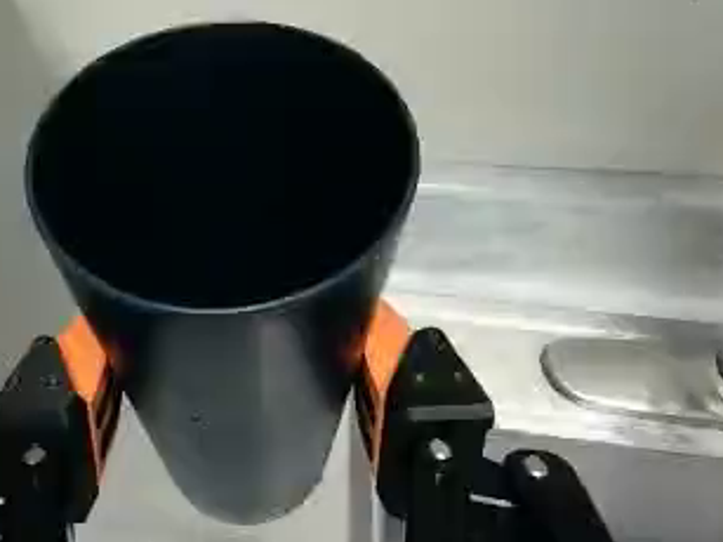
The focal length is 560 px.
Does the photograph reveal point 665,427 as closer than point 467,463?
No

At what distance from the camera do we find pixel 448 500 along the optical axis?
12.4cm

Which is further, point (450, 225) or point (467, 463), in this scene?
point (450, 225)

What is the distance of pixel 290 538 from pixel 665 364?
28.2cm

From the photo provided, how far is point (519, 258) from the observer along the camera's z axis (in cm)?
48.0

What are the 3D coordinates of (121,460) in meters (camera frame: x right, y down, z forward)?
(-0.161, 0.128, 0.368)

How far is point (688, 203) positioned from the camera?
444mm

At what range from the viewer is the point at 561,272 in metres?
0.49

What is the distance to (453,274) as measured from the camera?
49.1 centimetres

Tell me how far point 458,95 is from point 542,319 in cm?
18.6

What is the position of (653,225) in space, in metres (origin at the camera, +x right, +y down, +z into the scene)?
(0.201, -0.036, 0.454)

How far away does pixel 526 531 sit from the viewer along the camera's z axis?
0.416 feet

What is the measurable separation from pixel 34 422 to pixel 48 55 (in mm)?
377

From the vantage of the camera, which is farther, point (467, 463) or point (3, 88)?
point (3, 88)

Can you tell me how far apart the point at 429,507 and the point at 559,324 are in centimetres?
37.9

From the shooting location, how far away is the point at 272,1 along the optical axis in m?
0.35

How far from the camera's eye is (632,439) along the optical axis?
1.389 feet
